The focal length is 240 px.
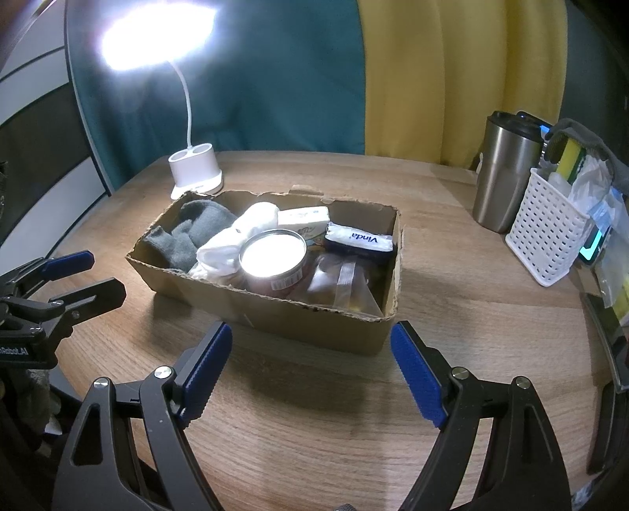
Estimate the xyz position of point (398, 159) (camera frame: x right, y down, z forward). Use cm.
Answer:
(17.8, -20.2, 45.7)

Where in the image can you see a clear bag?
[342,287]

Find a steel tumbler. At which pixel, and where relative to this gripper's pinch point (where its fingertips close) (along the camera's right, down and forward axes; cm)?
(503, 173), offset (24.0, -14.1, 9.4)

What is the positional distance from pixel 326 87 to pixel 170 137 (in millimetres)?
466

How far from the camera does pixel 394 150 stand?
1.486ft

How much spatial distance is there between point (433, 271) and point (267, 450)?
237mm

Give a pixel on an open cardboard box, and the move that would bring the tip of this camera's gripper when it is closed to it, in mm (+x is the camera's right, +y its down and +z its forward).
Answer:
[315,322], offset (0, 9, 30)

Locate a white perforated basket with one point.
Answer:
(550, 232)

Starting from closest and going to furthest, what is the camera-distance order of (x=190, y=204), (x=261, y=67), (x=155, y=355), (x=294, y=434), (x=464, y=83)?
(x=294, y=434), (x=155, y=355), (x=190, y=204), (x=464, y=83), (x=261, y=67)

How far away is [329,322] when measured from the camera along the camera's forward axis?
153mm

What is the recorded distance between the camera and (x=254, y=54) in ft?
1.135

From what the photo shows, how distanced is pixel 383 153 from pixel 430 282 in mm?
338

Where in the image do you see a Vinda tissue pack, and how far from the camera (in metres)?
[360,240], 0.183 metres

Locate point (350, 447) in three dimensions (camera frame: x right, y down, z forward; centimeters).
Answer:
(2.7, 14.0, 13.4)

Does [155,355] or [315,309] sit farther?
[155,355]

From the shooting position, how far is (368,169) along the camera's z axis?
1.400ft

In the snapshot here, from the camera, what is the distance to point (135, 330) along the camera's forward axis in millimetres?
210

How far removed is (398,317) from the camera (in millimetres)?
210

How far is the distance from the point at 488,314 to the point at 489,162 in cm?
19.3

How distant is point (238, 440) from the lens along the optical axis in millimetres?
139

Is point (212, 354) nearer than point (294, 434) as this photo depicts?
Yes

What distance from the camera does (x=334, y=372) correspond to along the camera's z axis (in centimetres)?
17.9

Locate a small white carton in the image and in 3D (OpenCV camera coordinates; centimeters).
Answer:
(303, 217), at (-0.9, -3.4, 21.3)
